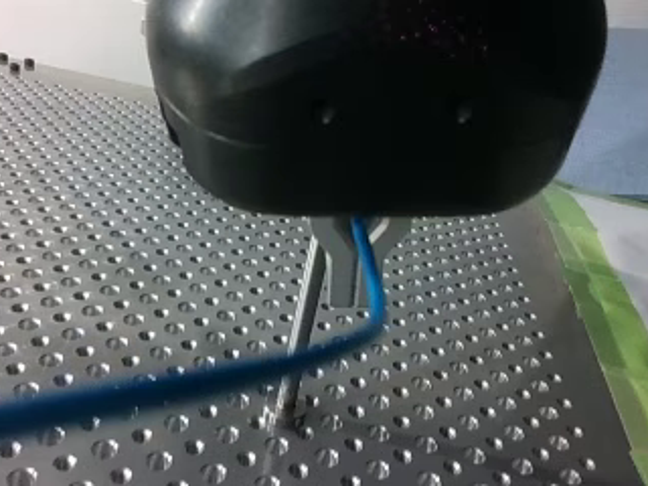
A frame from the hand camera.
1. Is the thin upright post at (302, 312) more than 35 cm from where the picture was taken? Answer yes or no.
No
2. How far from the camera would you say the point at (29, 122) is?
Maybe 50.2 cm.
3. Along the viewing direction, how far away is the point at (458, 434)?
Maybe 26.3 cm.
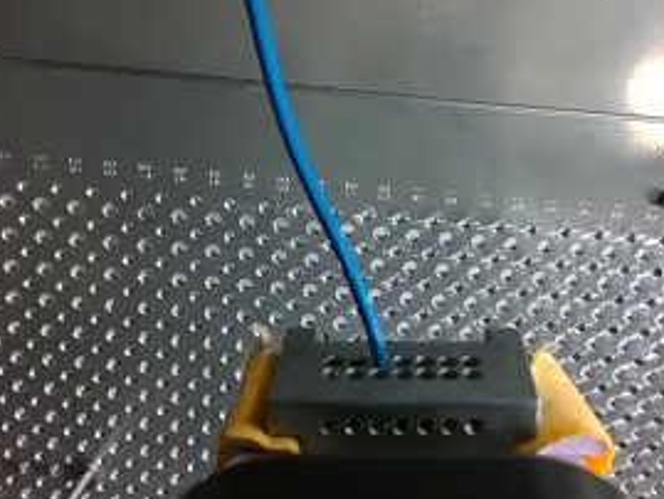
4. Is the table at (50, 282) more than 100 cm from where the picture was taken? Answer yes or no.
No
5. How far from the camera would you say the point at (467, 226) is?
Maybe 44.2 cm.
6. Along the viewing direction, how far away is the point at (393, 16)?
Maybe 41.1 cm.
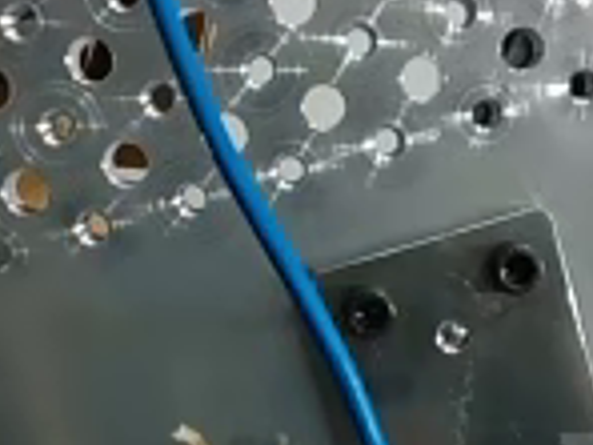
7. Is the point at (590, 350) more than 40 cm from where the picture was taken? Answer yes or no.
No
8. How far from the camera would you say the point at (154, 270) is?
Maybe 24.2 cm.
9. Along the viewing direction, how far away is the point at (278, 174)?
Maybe 23.9 cm.
